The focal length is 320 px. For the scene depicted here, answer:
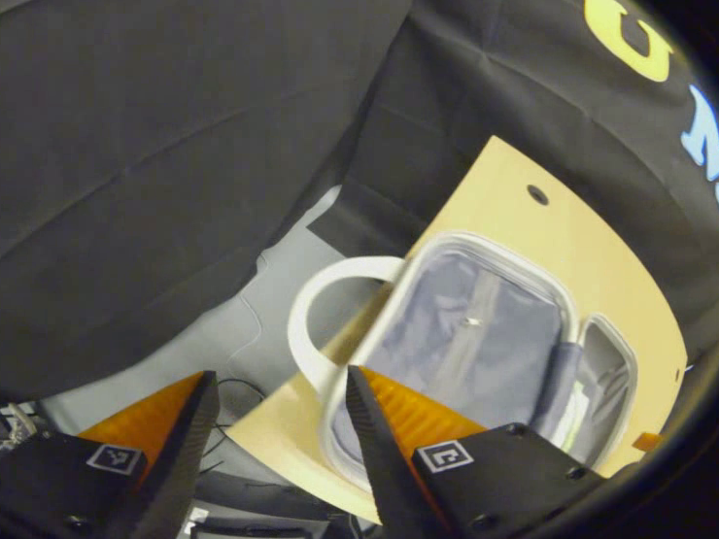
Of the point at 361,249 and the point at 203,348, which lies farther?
the point at 361,249

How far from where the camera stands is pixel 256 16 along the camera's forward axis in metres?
0.36

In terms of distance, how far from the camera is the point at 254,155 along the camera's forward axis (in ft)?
2.26

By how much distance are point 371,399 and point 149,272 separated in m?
0.75

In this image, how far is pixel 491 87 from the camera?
0.78 m

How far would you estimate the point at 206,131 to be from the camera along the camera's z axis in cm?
50.0

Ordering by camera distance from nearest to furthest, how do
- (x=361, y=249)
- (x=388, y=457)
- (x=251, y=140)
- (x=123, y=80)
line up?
1. (x=388, y=457)
2. (x=123, y=80)
3. (x=251, y=140)
4. (x=361, y=249)

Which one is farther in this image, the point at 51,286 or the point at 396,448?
the point at 51,286

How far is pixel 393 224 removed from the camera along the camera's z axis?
149.4 centimetres

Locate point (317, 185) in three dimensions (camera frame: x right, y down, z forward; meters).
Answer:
(-0.160, -0.381, 1.186)

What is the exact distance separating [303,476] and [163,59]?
0.65 metres

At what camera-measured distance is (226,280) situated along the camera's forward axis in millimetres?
1015

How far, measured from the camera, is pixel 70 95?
0.673 feet

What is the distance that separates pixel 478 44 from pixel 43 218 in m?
1.22

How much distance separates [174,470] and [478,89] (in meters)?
1.13

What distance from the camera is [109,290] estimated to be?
1.827 ft

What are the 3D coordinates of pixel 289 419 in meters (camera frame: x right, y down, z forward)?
(-0.060, 0.172, 0.274)
